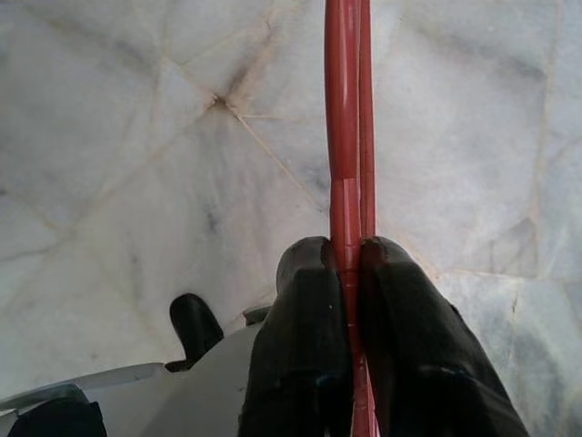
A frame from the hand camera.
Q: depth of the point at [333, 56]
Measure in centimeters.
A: around 8.9 cm
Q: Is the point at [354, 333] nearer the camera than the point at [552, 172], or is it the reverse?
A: the point at [354, 333]
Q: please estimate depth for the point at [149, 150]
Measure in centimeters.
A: around 67.4 cm
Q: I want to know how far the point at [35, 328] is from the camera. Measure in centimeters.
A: around 68.8 cm
